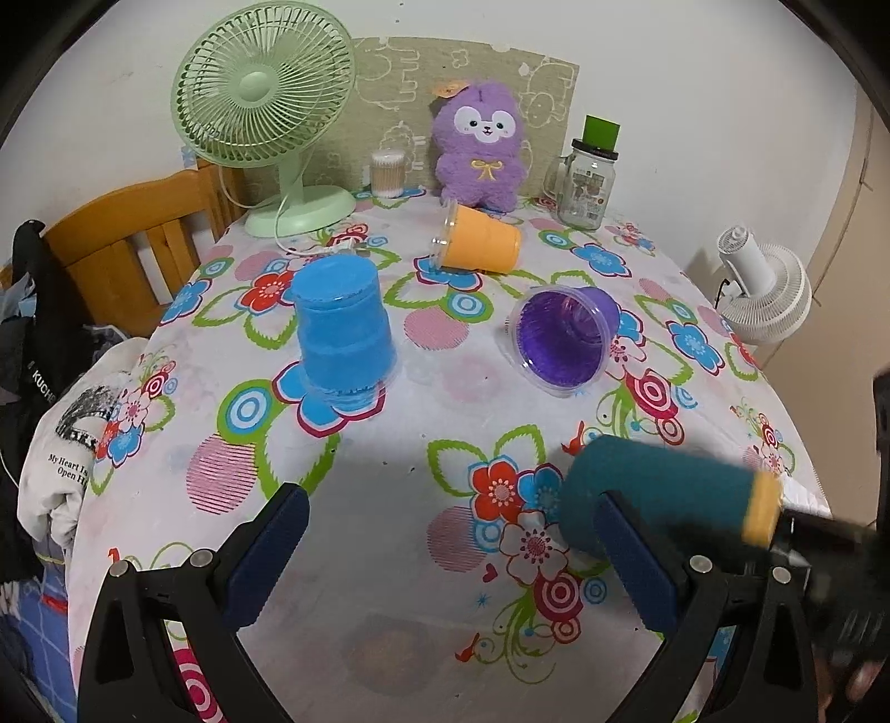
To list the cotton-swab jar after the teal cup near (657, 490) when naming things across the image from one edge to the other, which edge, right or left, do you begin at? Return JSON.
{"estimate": "right"}

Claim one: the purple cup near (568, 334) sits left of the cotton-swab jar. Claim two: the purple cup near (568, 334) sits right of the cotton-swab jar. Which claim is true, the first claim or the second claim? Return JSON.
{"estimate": "the second claim"}

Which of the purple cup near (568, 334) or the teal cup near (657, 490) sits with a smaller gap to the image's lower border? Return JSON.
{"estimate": "the teal cup"}

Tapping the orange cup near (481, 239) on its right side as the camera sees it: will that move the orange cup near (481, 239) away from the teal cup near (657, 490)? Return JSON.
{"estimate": "yes"}

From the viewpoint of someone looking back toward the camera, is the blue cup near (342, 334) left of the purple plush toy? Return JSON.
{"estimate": "no"}

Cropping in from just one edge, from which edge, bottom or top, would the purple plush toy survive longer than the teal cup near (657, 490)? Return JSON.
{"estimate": "bottom"}

